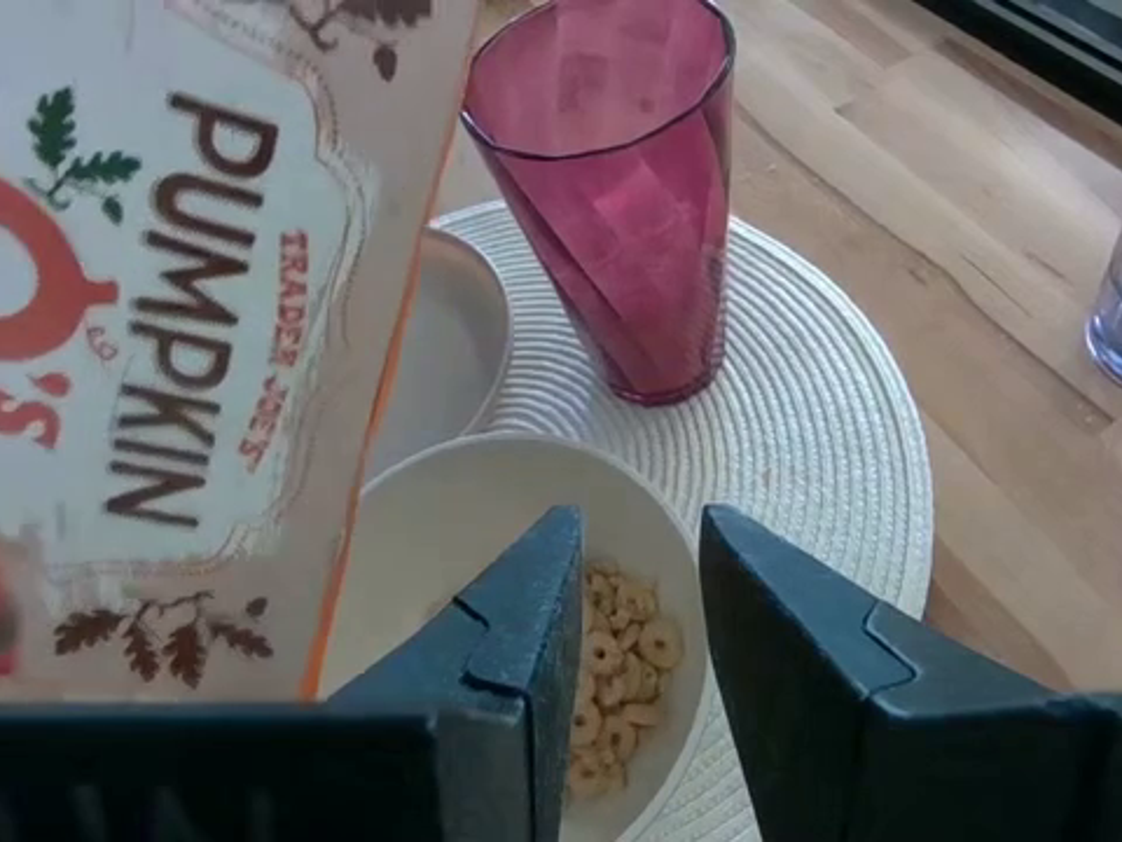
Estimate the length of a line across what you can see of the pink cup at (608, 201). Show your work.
Real span ≈ 7.8 cm
Endpoints: (505, 198), (727, 205)
Span in the image = √((727 − 505)² + (205 − 198)²) = 222 px
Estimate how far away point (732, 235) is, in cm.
39.9
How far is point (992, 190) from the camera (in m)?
0.379
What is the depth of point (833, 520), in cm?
30.6
